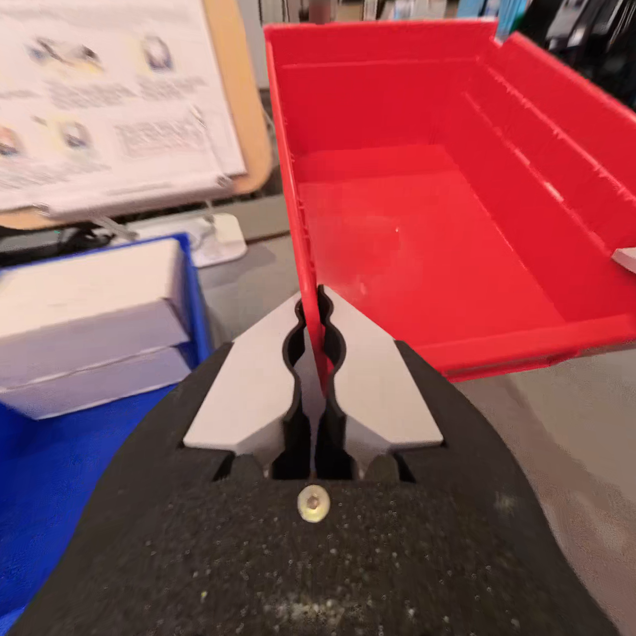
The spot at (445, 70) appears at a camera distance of 262 millimetres.
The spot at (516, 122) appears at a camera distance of 225 millimetres.
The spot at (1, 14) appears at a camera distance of 262 millimetres.
